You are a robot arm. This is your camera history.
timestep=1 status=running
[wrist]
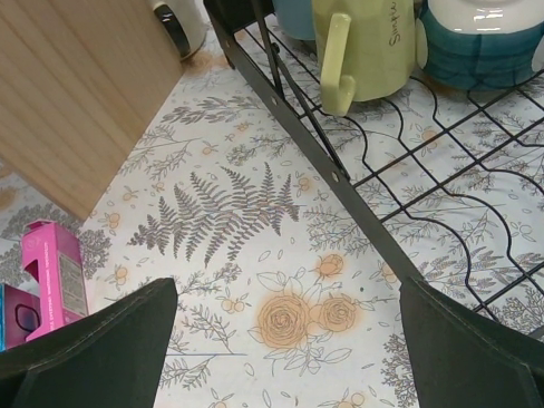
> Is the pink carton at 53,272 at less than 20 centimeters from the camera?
no
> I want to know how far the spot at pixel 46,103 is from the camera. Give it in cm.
36.3 centimeters
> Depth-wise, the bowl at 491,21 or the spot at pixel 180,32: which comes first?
the bowl at 491,21
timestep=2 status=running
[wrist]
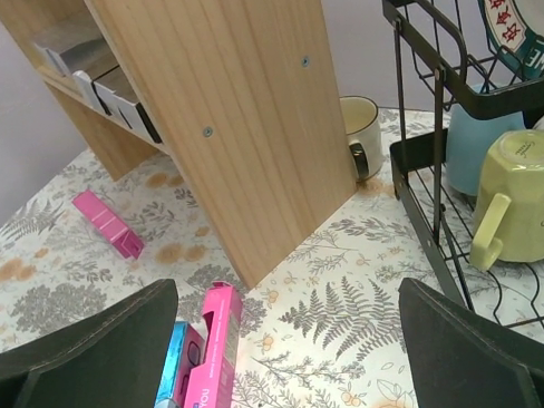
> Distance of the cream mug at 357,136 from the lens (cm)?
54.1 centimeters
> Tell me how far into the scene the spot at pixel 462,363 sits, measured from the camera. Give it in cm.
9.1 centimeters
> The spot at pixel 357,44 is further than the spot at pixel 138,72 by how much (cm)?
32.5 centimeters
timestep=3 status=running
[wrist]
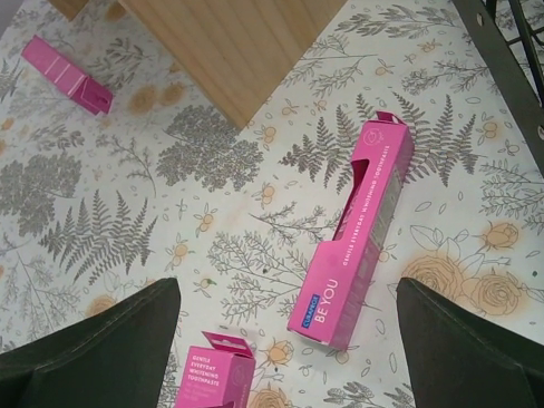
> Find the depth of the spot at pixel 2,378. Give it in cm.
6.3 centimeters
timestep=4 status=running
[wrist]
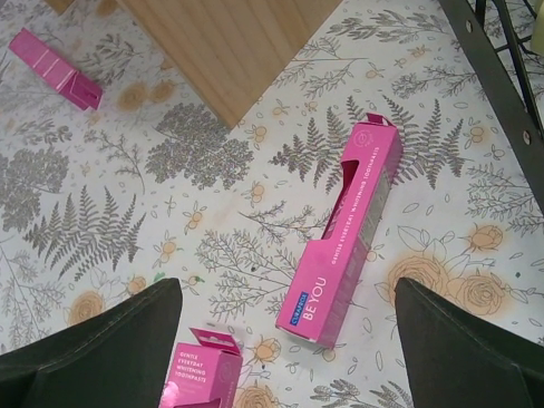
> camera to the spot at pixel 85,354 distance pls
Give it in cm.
8.3 centimeters
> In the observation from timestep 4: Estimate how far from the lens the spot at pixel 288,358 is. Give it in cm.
30.6 centimeters
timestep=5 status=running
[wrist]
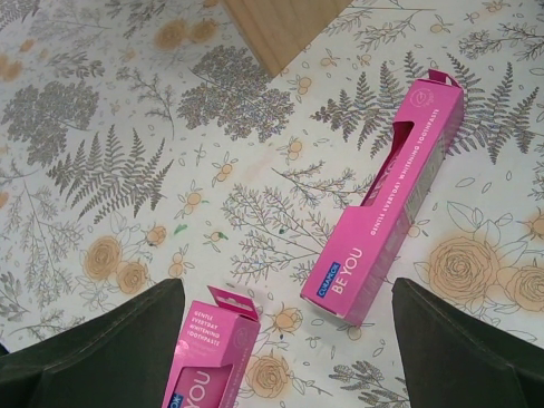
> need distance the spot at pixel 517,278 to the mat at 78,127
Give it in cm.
42.6 centimeters
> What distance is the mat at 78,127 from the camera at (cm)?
46.6 centimeters
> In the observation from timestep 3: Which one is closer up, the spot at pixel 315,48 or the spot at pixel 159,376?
the spot at pixel 159,376
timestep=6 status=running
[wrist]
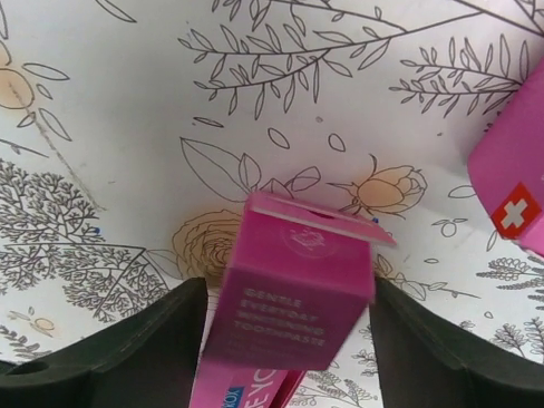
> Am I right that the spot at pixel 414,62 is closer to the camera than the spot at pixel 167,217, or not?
yes
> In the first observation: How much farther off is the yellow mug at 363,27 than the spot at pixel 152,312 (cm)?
20.0 centimeters
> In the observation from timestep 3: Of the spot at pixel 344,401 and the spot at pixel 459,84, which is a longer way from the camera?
the spot at pixel 459,84
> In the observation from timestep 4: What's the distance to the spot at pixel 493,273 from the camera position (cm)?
27.6 centimeters
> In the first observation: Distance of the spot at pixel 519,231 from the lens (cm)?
31.6 centimeters
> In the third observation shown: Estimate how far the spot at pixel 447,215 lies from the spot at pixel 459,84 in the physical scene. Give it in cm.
10.9 centimeters
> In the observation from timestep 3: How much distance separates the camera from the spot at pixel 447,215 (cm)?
30.0 centimeters
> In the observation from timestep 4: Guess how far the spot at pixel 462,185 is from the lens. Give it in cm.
30.9 centimeters
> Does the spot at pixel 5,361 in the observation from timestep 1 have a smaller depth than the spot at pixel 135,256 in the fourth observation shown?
yes
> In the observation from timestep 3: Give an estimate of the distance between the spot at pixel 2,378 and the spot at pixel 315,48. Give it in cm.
40.1 centimeters
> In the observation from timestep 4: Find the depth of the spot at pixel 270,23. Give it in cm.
38.3 centimeters
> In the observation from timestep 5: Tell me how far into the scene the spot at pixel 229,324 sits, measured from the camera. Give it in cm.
27.3 centimeters
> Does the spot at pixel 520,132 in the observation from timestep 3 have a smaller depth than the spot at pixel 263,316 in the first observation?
yes
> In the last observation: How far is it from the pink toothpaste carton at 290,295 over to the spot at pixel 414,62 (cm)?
6.3 centimeters
